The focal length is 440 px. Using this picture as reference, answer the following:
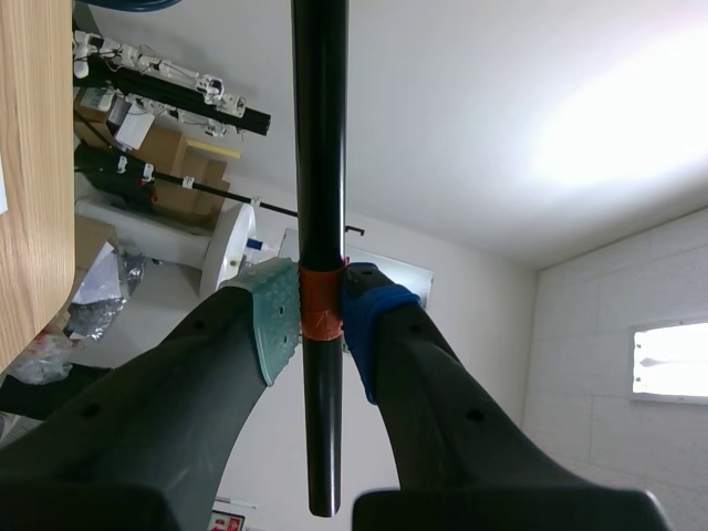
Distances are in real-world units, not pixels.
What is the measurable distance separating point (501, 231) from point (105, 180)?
205.0 cm

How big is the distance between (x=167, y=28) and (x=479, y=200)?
153.7 centimetres

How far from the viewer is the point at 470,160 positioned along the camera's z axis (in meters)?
1.871

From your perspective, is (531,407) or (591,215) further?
(531,407)

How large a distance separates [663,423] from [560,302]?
3.169 ft

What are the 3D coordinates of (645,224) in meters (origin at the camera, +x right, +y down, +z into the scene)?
(1.343, -0.185, 2.021)

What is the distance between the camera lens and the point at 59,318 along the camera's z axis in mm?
1645

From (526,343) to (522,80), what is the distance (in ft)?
6.058

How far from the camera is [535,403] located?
2.529 m

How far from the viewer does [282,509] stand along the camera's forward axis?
88.24 inches

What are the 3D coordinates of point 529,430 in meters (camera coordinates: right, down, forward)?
(0.985, 0.983, 2.515)

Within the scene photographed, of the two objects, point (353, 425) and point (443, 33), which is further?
point (353, 425)

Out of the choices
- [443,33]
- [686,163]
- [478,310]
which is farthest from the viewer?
[478,310]

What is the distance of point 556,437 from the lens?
2264 millimetres

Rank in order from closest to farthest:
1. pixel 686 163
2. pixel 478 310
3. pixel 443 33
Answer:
pixel 443 33
pixel 686 163
pixel 478 310

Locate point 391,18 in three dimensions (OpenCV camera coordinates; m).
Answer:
(0.090, -0.730, 1.279)

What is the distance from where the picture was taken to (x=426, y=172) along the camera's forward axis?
6.694 ft

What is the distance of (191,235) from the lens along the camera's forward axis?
2152 mm

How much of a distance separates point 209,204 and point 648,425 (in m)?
2.266

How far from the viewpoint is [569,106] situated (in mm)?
1451

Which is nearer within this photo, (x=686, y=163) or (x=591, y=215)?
(x=686, y=163)

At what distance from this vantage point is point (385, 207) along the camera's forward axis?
2497 mm

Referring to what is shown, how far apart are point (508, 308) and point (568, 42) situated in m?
1.861
